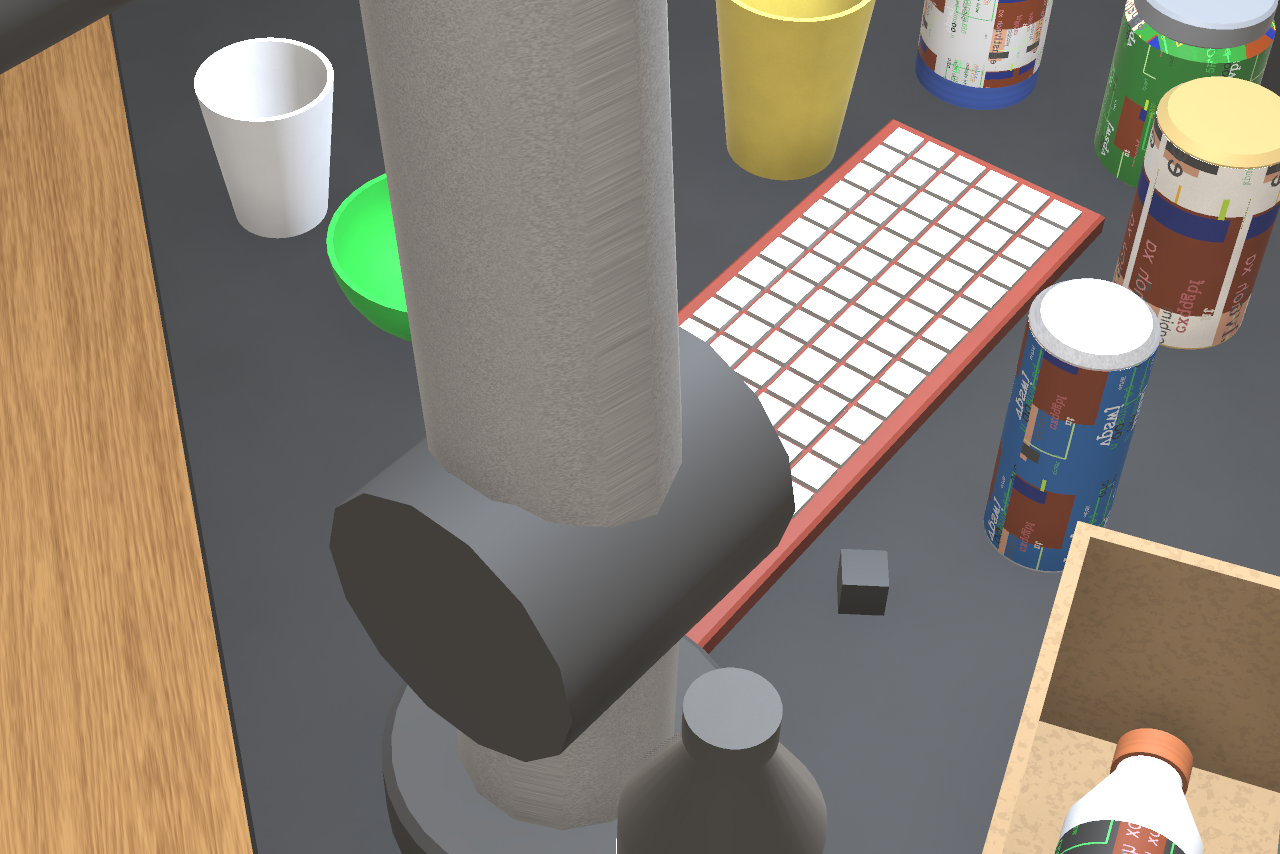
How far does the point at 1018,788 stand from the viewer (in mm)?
680

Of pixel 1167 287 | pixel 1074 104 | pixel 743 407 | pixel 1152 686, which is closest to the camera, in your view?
pixel 743 407

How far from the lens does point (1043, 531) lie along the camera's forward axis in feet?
2.876

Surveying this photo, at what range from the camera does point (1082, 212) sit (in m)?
1.049

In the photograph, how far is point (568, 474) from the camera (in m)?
0.627

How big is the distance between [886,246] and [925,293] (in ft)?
0.125

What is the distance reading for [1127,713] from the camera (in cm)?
81.9

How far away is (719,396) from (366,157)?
18.16 inches

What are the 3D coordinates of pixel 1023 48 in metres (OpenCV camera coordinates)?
(0.208, -0.206, 1.105)

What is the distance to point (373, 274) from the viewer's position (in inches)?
39.67

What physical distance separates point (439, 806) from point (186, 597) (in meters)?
1.365

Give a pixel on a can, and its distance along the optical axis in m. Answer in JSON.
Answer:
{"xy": [1069, 418], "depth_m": 0.826}

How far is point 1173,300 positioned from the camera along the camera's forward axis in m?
0.975

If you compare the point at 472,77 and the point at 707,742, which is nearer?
the point at 472,77

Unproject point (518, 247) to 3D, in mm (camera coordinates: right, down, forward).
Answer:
(-34, -50, 564)

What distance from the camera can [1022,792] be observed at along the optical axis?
0.817 m

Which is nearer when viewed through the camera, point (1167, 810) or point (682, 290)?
point (1167, 810)

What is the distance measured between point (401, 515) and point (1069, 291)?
32.2cm
